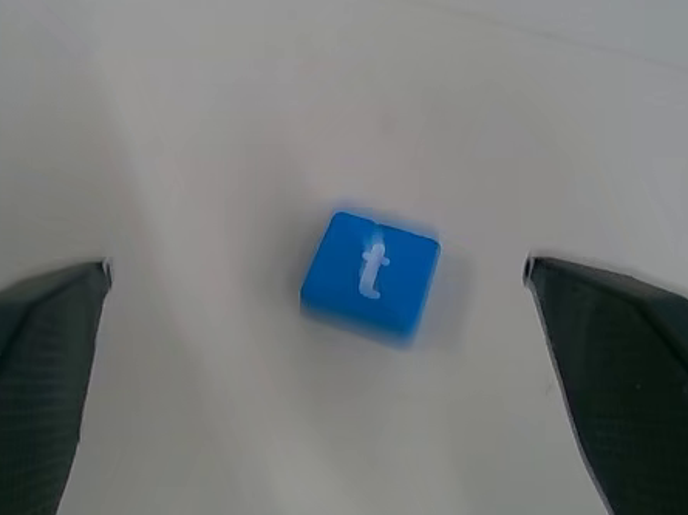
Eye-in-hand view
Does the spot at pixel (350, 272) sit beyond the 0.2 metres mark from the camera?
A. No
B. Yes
A

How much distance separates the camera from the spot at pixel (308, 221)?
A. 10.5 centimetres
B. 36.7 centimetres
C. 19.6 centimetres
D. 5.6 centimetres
C

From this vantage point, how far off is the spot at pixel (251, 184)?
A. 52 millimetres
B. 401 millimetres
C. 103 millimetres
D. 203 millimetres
D

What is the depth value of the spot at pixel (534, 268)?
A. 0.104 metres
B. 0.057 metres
A

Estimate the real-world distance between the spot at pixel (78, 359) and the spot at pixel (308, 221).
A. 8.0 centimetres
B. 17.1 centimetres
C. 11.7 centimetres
C

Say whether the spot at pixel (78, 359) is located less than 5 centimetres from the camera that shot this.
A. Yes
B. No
B

